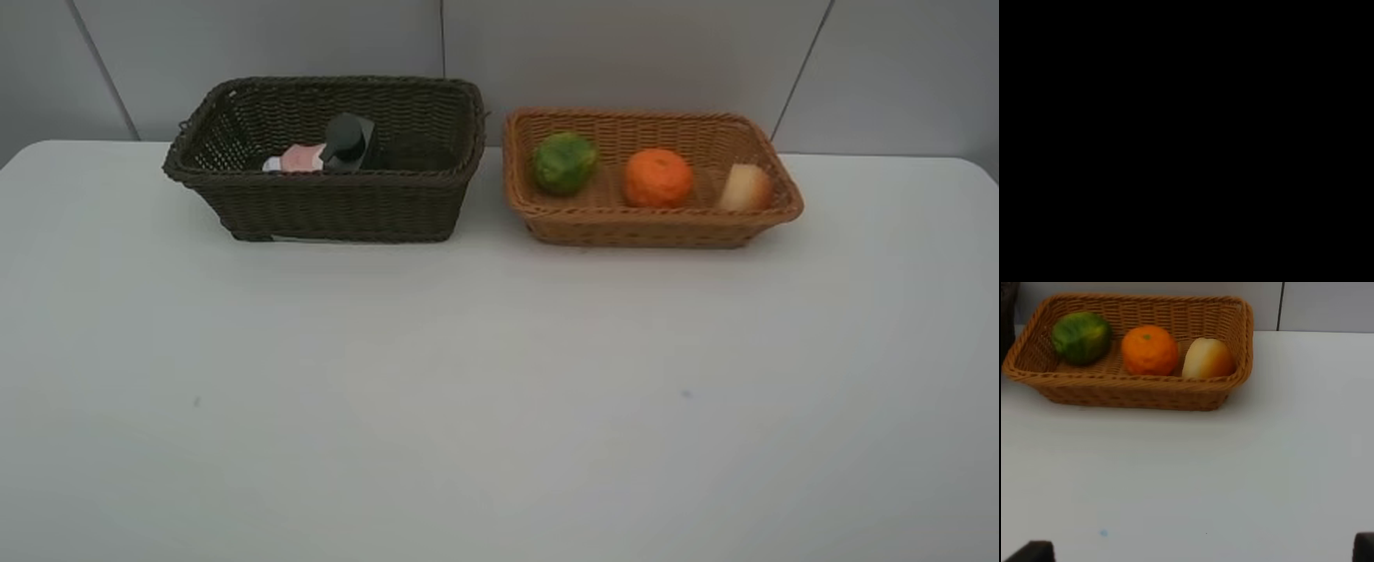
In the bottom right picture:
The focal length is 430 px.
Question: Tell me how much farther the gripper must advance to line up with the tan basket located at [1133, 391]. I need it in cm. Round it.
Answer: Depth-wise, along the approach, the tan basket located at [1133, 391] lies in front of the fingers by 40cm.

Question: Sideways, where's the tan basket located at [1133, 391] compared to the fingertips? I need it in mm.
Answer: Compared with the fingertips, the tan basket located at [1133, 391] sits off to the side by 69mm to the left.

